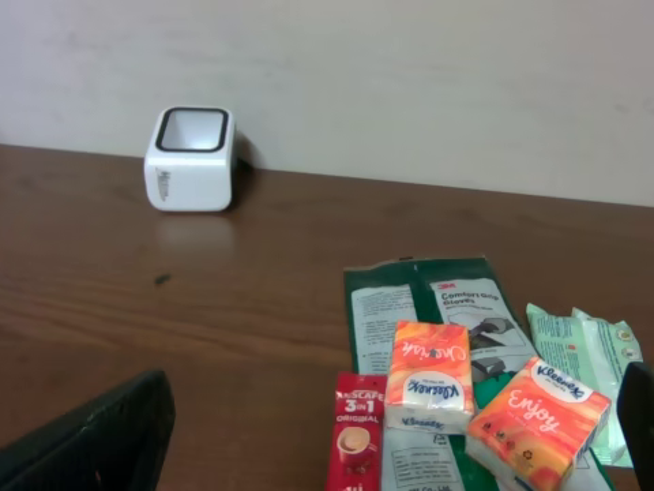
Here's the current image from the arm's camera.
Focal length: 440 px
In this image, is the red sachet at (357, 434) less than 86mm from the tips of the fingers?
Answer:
no
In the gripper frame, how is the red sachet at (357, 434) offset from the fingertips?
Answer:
18mm left / 136mm down / 115mm forward
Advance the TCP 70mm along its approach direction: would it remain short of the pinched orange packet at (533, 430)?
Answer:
yes
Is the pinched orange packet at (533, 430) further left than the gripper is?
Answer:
no
